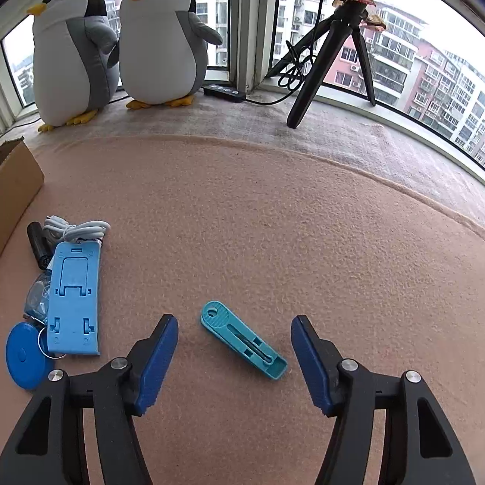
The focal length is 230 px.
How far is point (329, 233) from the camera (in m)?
0.16
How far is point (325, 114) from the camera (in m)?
0.27
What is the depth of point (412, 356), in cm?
11.8
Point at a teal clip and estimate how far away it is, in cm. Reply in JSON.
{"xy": [218, 319], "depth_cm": 10.7}
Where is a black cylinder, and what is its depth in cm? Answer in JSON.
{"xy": [40, 246], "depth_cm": 13.7}
